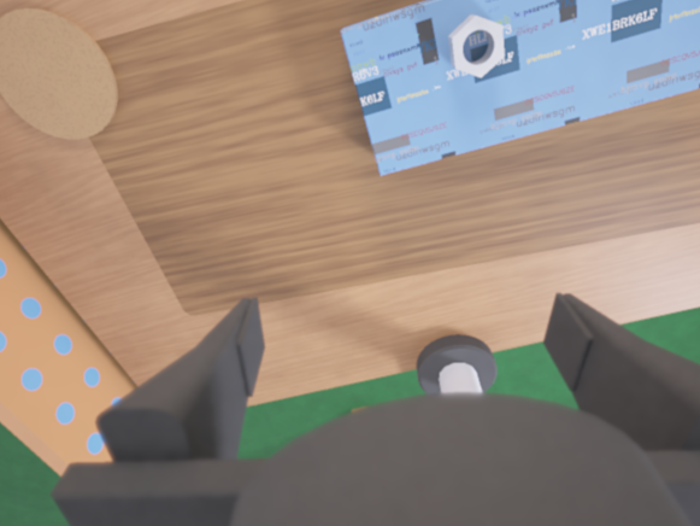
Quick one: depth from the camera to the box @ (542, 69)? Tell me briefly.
It's roughly 30.4 centimeters from the lens.
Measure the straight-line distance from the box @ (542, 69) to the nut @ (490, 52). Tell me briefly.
About 4.4 centimeters.
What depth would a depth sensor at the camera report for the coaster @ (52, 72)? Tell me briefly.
Its depth is about 35.7 centimeters.
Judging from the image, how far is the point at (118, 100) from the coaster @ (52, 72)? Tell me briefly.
5.0 centimeters
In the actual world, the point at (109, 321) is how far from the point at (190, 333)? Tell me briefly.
9.0 centimeters or so.
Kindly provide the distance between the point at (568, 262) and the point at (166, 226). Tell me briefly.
It comes to 39.8 centimeters.
